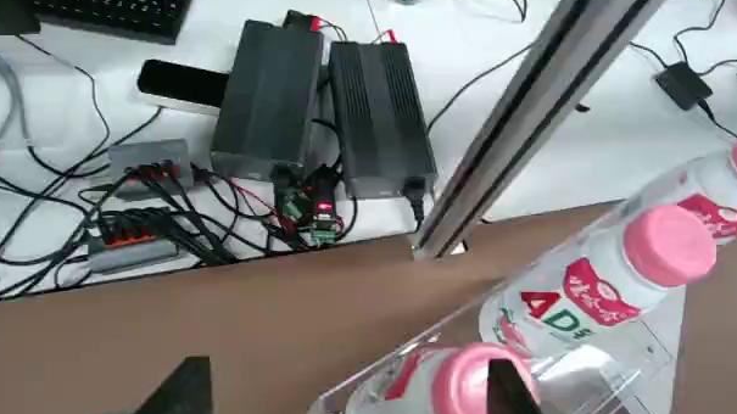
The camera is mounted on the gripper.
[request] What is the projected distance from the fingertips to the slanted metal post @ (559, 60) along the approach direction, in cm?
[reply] 18.1 cm along the approach axis.
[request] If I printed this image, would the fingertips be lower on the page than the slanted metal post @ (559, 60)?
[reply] Yes.
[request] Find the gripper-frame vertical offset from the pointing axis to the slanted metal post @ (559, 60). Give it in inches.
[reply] Shift 5.2 in up.
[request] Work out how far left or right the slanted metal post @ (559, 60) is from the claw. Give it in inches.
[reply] Probably 5.0 in right.
